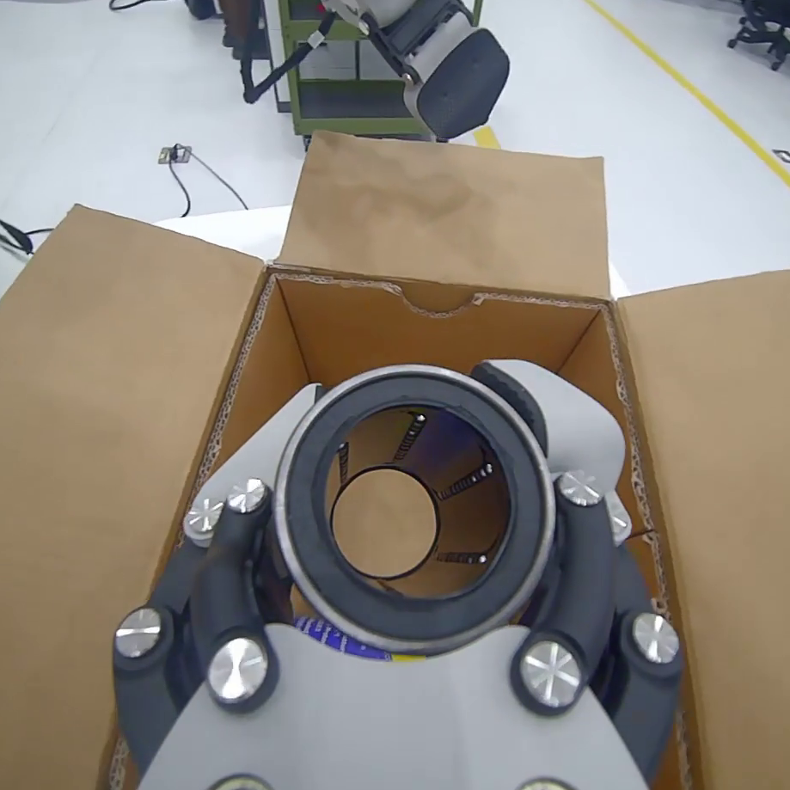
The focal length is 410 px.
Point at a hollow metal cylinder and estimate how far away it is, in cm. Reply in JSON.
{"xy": [413, 388], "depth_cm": 8.5}
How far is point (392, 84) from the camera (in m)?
1.604
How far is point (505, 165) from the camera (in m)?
0.309
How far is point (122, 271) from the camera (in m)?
0.235
